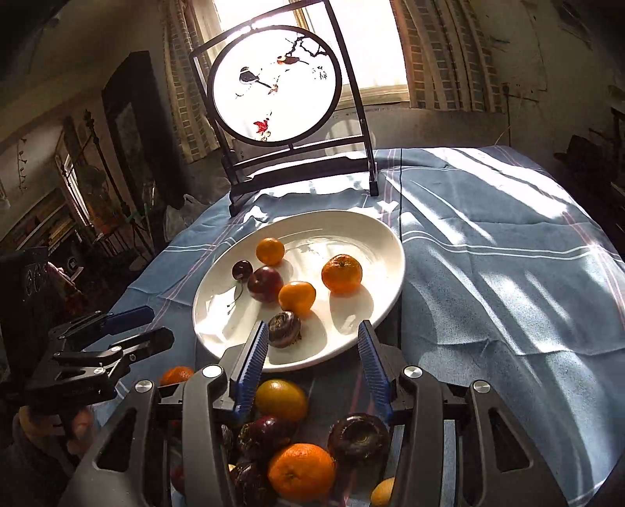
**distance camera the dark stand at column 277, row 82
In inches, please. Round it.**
16in.

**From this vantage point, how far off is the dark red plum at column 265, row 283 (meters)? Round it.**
0.26m.

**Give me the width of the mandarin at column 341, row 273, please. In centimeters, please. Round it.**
4cm.

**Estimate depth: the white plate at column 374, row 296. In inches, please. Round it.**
9in.

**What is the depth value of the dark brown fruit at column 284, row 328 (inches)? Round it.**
8in.

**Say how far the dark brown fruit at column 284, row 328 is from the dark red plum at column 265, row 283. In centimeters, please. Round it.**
7cm.

